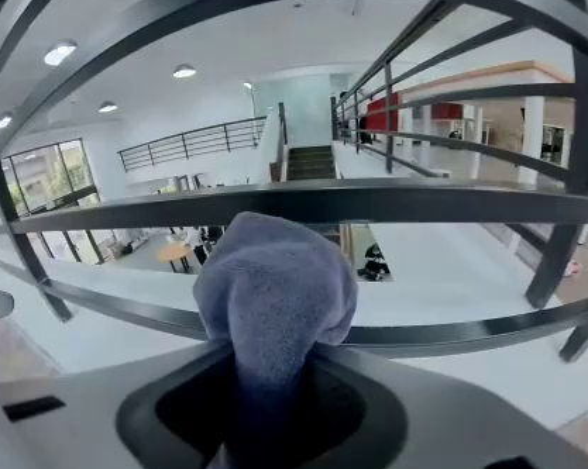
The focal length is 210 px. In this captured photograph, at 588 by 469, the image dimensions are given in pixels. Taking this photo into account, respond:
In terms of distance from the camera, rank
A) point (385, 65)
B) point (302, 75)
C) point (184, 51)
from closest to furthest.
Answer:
point (385, 65) → point (184, 51) → point (302, 75)

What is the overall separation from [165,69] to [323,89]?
16.339 ft

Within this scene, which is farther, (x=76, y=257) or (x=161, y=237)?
(x=161, y=237)

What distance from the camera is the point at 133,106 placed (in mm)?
5460

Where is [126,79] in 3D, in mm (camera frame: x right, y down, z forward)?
(-4893, -4794, 4406)

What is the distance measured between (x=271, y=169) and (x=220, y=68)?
3.74 metres

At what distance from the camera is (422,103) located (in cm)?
92.9

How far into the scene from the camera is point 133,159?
6.32 metres

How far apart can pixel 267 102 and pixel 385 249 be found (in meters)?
7.04

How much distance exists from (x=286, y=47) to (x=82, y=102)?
5957 mm

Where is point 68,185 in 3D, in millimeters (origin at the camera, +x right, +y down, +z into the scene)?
(-7201, -1660, 4573)

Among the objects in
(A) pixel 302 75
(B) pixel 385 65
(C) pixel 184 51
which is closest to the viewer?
(B) pixel 385 65

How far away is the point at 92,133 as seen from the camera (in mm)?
4997

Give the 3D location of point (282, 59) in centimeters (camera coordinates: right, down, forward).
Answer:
(-16.5, -460.0, 471.9)

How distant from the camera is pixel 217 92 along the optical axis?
17.485ft

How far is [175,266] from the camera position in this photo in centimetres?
531.2

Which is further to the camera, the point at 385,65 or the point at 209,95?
the point at 209,95

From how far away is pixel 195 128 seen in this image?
588.2 centimetres

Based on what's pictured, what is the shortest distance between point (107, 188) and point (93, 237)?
6.147 ft

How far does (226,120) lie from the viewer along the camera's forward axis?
5.80 metres

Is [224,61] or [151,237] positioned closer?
[224,61]

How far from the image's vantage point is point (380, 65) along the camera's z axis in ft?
4.56

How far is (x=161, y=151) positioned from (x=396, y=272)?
773.2 cm
